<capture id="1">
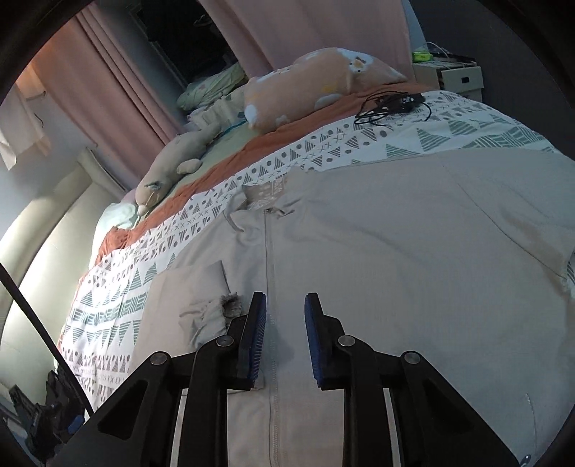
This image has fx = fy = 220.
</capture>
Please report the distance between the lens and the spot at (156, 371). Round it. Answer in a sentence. It's roughly 6 cm from the lens.
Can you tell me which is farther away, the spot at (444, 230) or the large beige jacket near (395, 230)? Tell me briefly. The large beige jacket near (395, 230).
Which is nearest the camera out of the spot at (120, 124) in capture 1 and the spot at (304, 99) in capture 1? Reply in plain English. The spot at (304, 99) in capture 1, by the look of it.
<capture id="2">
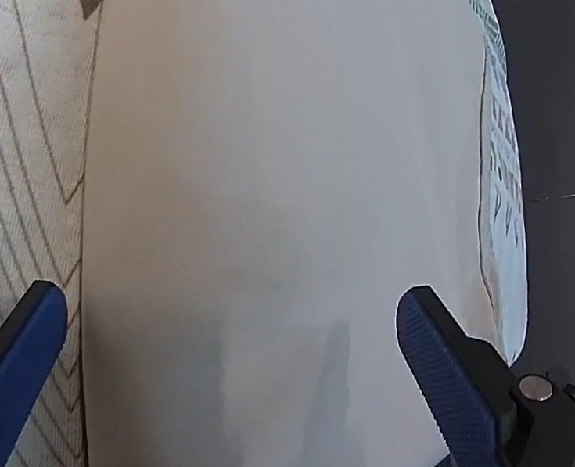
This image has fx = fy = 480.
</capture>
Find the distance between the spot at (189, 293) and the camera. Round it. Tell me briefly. Looks like 14 cm.
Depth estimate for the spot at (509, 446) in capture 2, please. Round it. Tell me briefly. Looks like 7 cm.
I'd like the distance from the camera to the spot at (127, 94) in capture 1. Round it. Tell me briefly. About 87 cm.
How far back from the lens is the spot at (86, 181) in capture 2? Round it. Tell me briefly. Roughly 14 cm from the viewpoint.
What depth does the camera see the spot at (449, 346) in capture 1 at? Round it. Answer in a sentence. The depth is 15 cm.
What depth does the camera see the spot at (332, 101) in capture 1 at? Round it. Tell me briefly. About 72 cm from the camera.
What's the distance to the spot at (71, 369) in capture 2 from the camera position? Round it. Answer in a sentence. I'd estimate 13 cm.
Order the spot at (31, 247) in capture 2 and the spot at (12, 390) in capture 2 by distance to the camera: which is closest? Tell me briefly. The spot at (12, 390) in capture 2, it seems.
